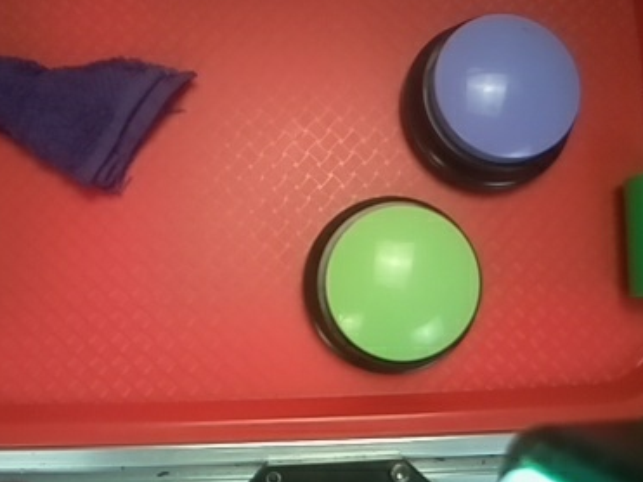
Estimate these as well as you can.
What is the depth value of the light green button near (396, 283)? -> ~0.260 meters
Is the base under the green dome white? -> No, it's black.
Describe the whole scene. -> A red tray holds two round dome-shaped buttons on black bases, one light green and one blue-purple. A dark purple-blue cloth lies at the upper left, and part of a green object shows at the right edge. Below the tray there is a silvery metal strip, with dark gripper parts at the bottom of the view.
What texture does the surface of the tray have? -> It has a raised, woven-looking crisscross pattern.
